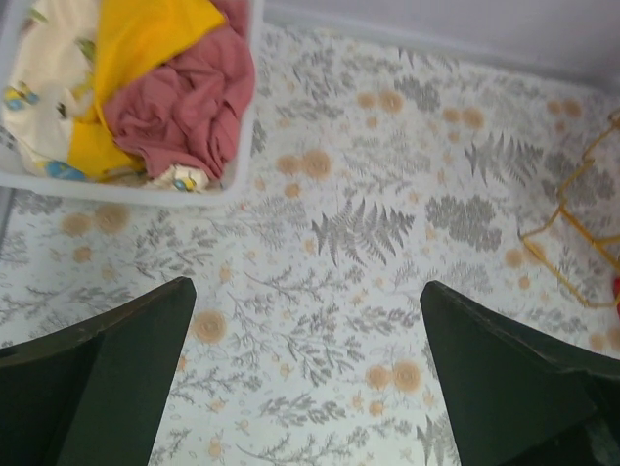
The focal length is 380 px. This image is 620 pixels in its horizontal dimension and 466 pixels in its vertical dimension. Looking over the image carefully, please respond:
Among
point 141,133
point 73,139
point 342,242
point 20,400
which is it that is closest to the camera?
point 20,400

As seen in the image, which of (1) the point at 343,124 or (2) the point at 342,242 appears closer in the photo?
(2) the point at 342,242

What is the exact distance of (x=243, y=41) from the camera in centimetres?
45.6

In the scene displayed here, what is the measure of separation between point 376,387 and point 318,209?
24.6cm

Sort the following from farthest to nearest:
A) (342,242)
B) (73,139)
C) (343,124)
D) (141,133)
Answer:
(343,124)
(342,242)
(141,133)
(73,139)

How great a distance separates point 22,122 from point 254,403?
0.394 metres

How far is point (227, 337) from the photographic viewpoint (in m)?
0.463

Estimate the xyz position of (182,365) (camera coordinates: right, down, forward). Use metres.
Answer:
(-0.150, 0.156, 0.444)

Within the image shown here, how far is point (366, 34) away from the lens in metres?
0.634

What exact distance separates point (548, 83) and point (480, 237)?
35.3 cm

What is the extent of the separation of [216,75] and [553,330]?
58.5 cm

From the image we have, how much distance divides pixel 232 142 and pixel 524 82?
567 millimetres

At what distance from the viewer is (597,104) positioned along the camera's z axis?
2.311 ft

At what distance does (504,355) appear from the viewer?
0.279 feet

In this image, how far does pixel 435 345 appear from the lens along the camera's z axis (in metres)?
0.132

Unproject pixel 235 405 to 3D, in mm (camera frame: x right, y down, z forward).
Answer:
(-88, 204, 444)

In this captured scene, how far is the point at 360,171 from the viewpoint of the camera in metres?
0.561

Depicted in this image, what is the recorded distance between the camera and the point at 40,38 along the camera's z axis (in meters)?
0.413

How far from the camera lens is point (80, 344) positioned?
0.266 ft

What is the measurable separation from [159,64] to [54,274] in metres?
0.274

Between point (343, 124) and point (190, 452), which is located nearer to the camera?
point (190, 452)

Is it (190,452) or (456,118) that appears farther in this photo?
(456,118)

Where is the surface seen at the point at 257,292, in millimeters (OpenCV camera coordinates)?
(-67, 76, 485)
